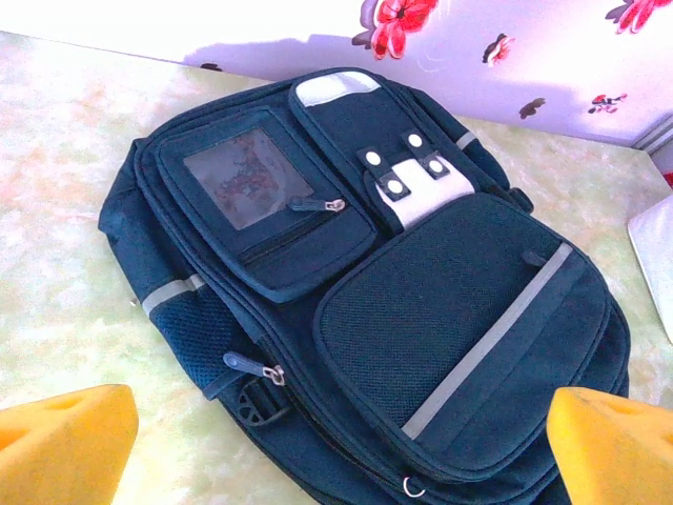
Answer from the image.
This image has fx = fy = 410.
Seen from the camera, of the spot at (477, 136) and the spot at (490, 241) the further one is the spot at (477, 136).
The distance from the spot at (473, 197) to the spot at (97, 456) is 35.8 cm.
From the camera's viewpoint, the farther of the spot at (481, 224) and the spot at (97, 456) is the spot at (481, 224).
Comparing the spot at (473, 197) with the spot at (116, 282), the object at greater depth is the spot at (473, 197).
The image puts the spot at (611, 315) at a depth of 33.4 cm.
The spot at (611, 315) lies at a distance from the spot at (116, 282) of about 39.8 cm.
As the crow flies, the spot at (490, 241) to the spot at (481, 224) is 1.9 cm.
